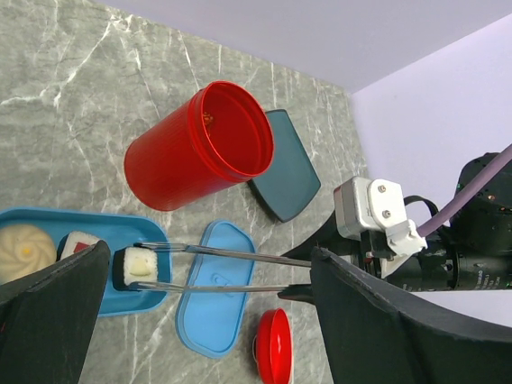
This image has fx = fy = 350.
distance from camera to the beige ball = 30.4 centimetres
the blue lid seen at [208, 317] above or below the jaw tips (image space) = below
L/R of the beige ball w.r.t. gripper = left
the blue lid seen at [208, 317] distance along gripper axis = 10.5 centimetres
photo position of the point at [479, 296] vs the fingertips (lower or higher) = lower
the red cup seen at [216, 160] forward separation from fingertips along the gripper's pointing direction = 17.2 centimetres
